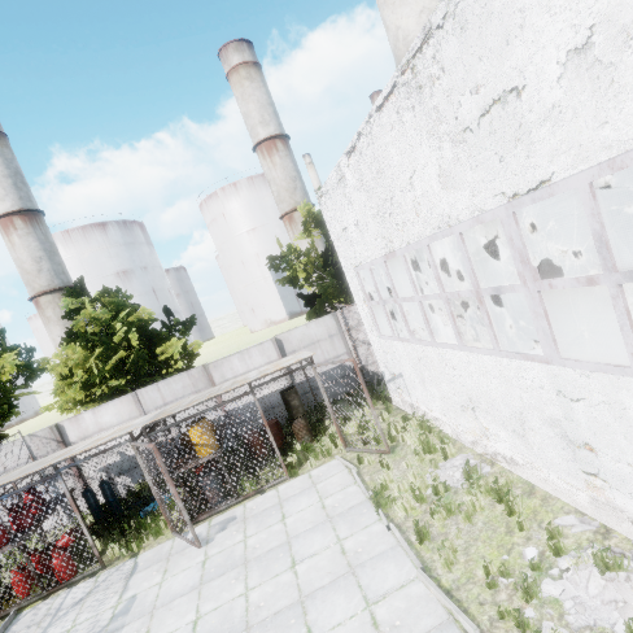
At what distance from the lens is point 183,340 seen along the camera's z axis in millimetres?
17959

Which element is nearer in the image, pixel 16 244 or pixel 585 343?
pixel 585 343

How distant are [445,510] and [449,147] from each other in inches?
258

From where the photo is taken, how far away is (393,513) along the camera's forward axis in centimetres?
862

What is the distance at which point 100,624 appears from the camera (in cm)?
910

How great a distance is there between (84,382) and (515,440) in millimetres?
15857

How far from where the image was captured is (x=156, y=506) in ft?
46.5

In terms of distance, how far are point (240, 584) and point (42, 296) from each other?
61.1 meters

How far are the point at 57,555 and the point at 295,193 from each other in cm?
5736

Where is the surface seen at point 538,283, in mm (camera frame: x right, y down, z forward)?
(3163, -467, 5626)

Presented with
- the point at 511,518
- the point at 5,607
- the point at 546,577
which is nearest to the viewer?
the point at 546,577

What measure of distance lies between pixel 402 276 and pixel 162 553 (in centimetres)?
1119

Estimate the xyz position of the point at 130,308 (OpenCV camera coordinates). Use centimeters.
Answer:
(-823, -35, 1945)

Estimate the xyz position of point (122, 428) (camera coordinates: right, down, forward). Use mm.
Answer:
(-5911, 3483, 13321)

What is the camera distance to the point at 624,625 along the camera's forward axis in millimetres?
4533

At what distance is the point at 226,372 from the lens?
57.1 ft

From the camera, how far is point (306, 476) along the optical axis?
12.1m

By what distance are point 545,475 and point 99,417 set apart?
1580cm

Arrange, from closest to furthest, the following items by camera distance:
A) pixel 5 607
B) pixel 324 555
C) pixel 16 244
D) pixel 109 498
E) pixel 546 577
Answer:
pixel 546 577 → pixel 324 555 → pixel 5 607 → pixel 109 498 → pixel 16 244

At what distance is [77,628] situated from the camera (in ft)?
30.6

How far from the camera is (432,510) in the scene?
8.17 m

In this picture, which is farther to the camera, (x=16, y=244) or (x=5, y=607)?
(x=16, y=244)

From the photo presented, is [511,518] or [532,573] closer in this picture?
[532,573]
